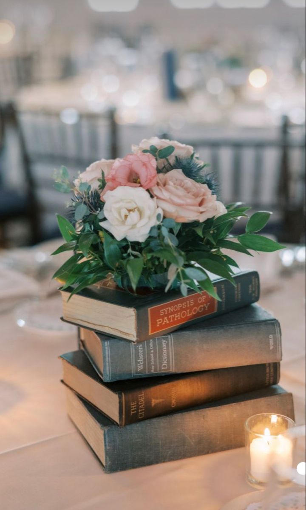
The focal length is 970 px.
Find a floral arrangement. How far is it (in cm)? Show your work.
Pixel: (153, 222)
Opposite edges: (59, 219), (281, 247)
Apparent size = sqrt((281 - 59)**2 + (247 - 219)**2) = 224 px
Real size ~ 24.5 cm
Depth = focal length * real size / apparent size = 970 * 24.5 / 224 = 106.1 cm
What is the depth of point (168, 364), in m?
1.079
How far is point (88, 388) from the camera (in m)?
1.108
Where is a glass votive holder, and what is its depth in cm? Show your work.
Pixel: (267, 446)
Opposite edges: (259, 488), (273, 414)
Apparent size = sqrt((273 - 259)**2 + (488 - 414)**2) = 75 px
Real size ~ 8.1 cm
Depth = focal length * real size / apparent size = 970 * 8.1 / 75 = 104.8 cm
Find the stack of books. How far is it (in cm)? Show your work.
Pixel: (170, 370)
Opposite edges: (66, 389), (280, 350)
Apparent size = sqrt((280 - 66)**2 + (389 - 350)**2) = 218 px
Real size ~ 24.6 cm
Depth = focal length * real size / apparent size = 970 * 24.6 / 218 = 109.5 cm
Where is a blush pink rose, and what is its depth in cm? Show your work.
Pixel: (185, 198)
Opposite edges: (155, 185), (223, 213)
Apparent size = sqrt((223 - 155)**2 + (213 - 185)**2) = 74 px
Real size ~ 7.9 cm
Depth = focal length * real size / apparent size = 970 * 7.9 / 74 = 103.6 cm
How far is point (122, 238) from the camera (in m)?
1.024
